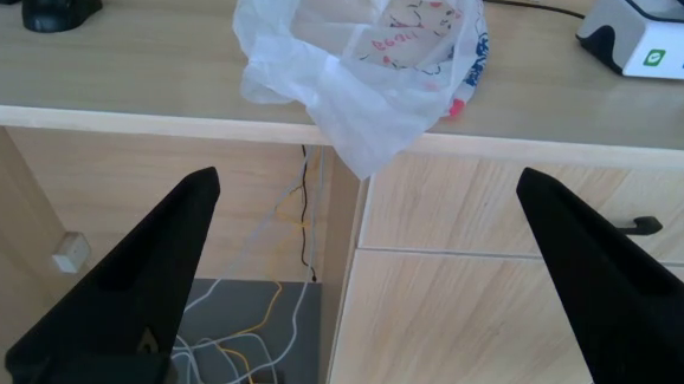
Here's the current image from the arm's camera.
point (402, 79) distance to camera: 0.288 m
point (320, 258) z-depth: 1.096 m
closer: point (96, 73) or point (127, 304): point (127, 304)
